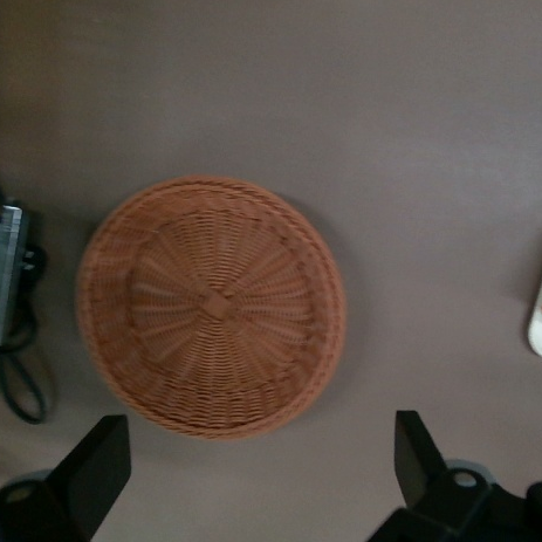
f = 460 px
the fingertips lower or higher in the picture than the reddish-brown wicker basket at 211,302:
Lower.
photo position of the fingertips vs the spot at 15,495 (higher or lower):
Higher.
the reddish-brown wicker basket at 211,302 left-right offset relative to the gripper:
5 inches left.
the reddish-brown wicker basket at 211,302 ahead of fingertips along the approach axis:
14 inches.
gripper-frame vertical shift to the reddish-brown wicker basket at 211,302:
2 inches down.
